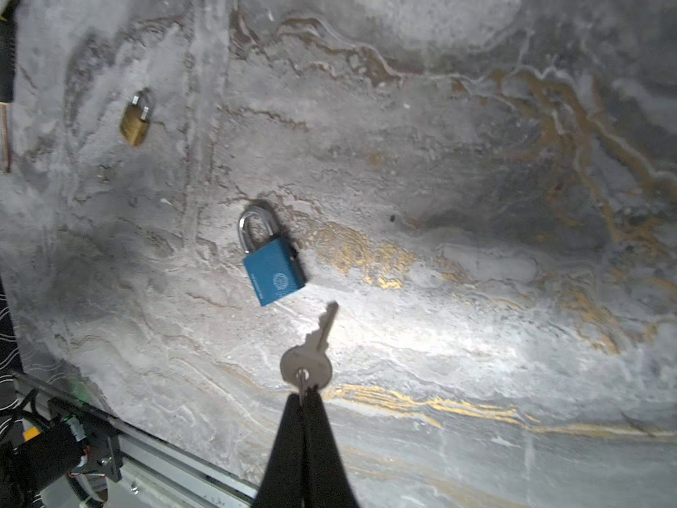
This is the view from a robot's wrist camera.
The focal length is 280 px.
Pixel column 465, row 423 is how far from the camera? Roughly 16.5 cm.
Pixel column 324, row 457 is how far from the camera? Roughly 6.7 cm.
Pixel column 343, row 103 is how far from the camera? Roughly 15.9 cm.
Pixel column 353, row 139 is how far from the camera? Roughly 16.1 cm.
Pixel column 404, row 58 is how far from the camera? Roughly 14.4 cm.
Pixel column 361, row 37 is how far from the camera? Roughly 15.0 cm.
